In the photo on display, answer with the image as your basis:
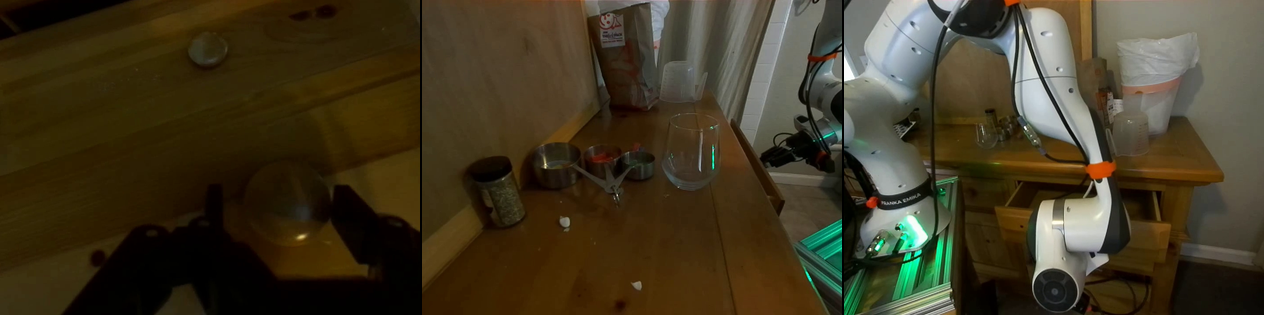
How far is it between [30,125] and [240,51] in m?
0.254

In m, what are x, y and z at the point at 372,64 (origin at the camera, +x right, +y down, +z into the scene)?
(0.105, -0.060, 0.212)

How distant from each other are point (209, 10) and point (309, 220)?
0.318 metres

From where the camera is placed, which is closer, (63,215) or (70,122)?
(63,215)

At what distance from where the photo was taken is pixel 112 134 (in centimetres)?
36.9

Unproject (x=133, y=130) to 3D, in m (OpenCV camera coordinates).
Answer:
(-0.085, -0.030, 0.369)

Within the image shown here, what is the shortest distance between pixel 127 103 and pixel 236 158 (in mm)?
214

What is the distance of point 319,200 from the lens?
177 millimetres

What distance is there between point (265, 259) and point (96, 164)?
11.8 centimetres

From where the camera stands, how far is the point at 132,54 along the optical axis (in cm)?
39.5

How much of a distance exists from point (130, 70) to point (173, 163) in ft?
0.728

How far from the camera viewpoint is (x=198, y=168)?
0.206 m

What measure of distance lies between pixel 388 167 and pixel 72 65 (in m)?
0.356

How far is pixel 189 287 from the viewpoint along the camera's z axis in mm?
181

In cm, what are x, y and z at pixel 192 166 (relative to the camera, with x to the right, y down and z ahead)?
(-1.1, 0.6, 20.6)

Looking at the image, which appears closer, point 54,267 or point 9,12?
point 54,267

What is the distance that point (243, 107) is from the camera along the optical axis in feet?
0.693

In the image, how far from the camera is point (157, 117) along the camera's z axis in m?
0.371

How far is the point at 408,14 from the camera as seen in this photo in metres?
0.386

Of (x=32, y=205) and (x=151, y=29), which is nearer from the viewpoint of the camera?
(x=32, y=205)

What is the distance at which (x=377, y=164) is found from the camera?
0.194m
